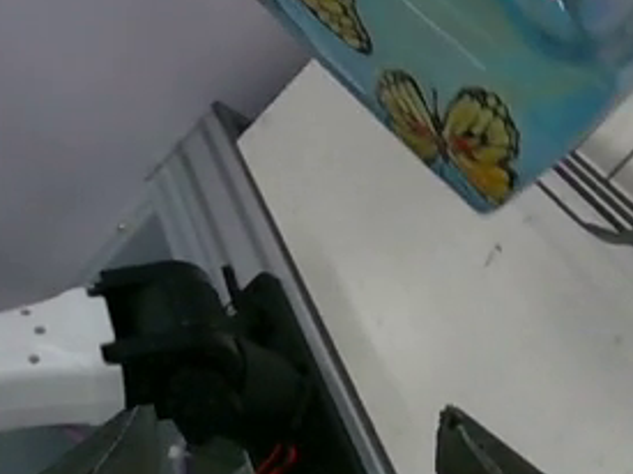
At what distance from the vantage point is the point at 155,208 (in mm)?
779

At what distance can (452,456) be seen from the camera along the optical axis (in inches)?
5.31

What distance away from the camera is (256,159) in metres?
0.72

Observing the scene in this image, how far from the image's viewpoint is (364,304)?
1.912 ft

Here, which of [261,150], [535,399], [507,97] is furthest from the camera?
[261,150]

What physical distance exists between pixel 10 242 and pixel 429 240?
408 mm

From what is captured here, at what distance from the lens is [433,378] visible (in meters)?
0.52

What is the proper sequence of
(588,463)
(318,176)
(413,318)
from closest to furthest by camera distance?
(588,463)
(413,318)
(318,176)

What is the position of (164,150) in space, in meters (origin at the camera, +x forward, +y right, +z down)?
(0.787, -0.131, -0.074)

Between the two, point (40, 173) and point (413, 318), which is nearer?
point (413, 318)

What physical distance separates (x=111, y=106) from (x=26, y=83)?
7.0 cm

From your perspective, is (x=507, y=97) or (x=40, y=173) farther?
(x=40, y=173)

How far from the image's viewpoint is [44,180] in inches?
30.01

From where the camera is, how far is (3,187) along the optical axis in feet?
2.47

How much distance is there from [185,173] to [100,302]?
0.952 ft

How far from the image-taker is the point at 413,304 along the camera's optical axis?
557 mm

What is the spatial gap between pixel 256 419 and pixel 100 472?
0.44 meters

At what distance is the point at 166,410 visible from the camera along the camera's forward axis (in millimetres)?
492

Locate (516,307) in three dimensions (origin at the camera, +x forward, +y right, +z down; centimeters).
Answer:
(50.5, 11.1, 3.9)

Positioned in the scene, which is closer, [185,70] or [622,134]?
[622,134]

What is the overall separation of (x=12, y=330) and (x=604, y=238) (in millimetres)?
312

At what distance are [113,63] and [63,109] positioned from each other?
0.06 metres

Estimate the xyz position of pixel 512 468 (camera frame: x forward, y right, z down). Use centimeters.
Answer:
(11.4, 2.5, 2.9)
